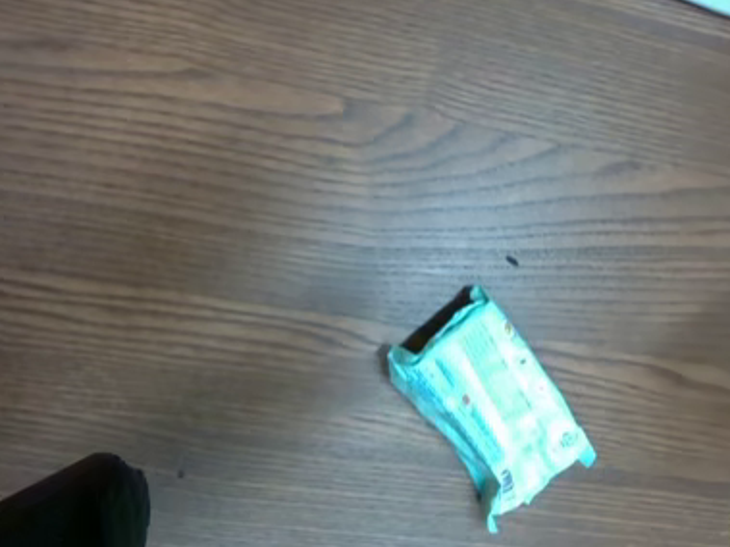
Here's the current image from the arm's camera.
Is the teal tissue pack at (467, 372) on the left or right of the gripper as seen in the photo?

Right.

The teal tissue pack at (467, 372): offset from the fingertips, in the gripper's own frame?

0.015 m right; 0.125 m down; 0.208 m forward.

